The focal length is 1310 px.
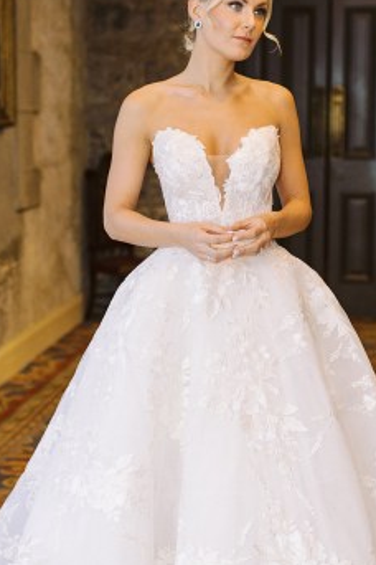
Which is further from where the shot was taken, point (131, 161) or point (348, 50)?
point (348, 50)

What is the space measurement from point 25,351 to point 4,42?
1.79m

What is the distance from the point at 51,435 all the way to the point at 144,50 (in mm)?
6110

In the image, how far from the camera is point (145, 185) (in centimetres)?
921

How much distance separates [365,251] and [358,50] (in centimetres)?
139

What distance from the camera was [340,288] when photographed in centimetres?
922

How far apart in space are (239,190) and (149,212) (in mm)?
5984

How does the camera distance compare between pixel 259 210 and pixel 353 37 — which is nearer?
pixel 259 210

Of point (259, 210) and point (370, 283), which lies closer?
point (259, 210)

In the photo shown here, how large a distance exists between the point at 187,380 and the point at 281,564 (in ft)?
1.59

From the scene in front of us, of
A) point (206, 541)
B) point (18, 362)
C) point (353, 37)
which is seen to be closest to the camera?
point (206, 541)

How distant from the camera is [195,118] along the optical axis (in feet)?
10.6

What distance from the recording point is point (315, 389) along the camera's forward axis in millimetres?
3053

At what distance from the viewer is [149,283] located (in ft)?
10.5

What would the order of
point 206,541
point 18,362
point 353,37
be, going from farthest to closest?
point 353,37 > point 18,362 > point 206,541

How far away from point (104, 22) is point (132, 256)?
1643 mm

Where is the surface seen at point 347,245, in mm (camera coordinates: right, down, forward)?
(1121, -262, 9180)

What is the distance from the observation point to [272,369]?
307 centimetres

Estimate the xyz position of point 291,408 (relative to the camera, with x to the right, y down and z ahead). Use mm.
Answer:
(240, 294, 3034)

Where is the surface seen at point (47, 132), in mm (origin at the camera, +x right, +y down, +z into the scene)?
(-887, -939, 8288)

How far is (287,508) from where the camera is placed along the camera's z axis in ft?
9.69

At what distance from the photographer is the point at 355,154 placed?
29.8 feet

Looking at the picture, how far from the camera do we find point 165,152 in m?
3.22
